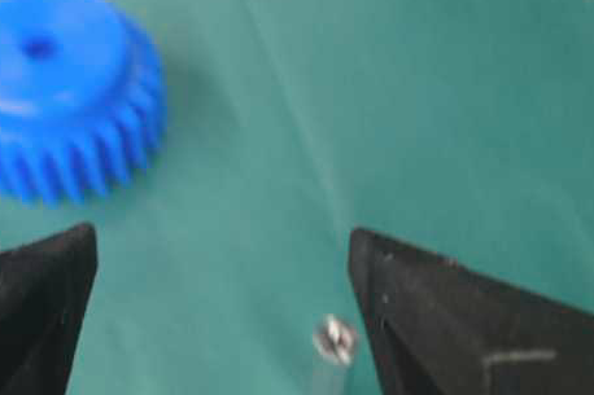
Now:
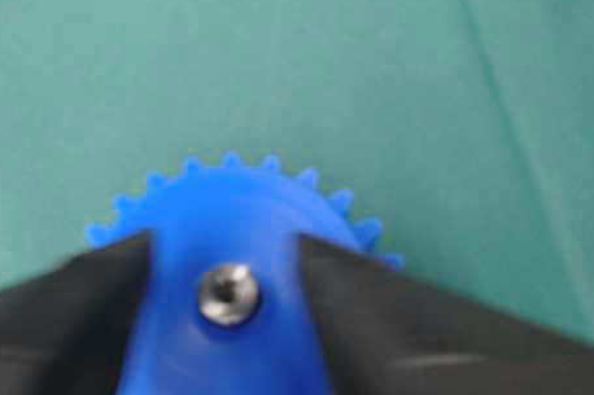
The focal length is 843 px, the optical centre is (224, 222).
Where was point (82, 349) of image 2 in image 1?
on the gripper
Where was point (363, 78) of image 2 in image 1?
out of view
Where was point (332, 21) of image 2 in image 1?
out of view
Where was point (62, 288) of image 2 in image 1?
on the gripper
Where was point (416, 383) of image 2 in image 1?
on the gripper
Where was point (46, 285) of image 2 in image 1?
on the gripper
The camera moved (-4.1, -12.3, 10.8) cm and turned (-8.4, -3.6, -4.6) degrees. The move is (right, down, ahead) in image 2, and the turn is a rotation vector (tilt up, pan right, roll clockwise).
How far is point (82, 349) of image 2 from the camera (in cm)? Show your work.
In image 1: it moves with the camera, so can't triangulate
Depth: about 11.8 cm
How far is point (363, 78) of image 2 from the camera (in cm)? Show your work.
In image 1: out of view, so can't triangulate
Depth: about 23.9 cm
